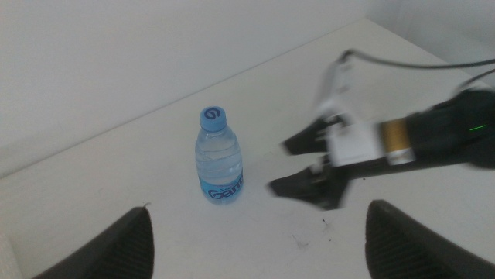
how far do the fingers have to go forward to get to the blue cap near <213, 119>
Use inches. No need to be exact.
About 12 inches
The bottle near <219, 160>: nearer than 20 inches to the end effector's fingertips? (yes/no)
Yes
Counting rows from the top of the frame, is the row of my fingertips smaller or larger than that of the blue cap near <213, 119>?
Larger
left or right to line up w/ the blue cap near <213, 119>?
Left
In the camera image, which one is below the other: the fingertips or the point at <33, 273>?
The point at <33, 273>
